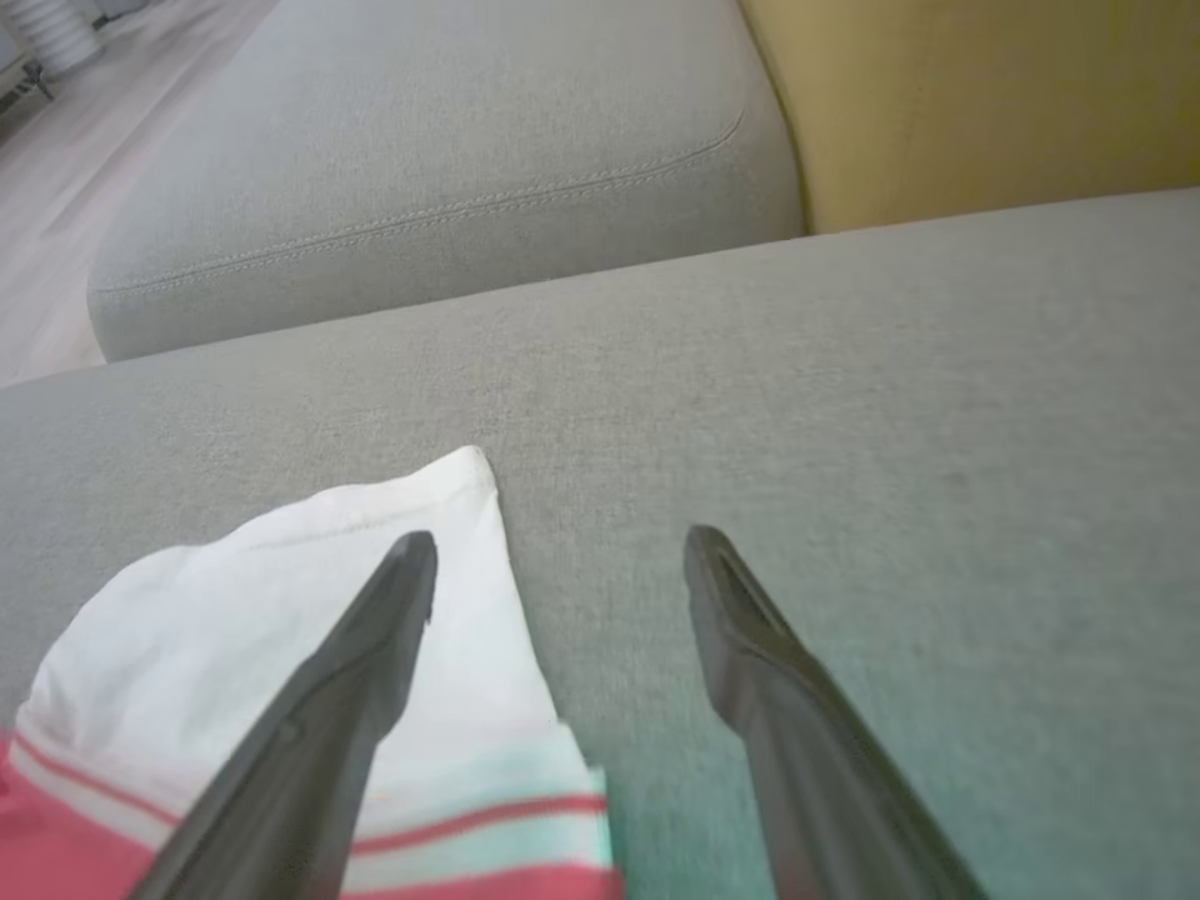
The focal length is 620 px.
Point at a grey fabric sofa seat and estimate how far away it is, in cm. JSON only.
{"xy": [435, 148], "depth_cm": 40.9}
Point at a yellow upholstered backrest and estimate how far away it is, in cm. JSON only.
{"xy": [969, 104], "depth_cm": 28.3}
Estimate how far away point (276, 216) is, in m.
0.429
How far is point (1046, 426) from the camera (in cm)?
16.4
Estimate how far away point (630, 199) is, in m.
0.384
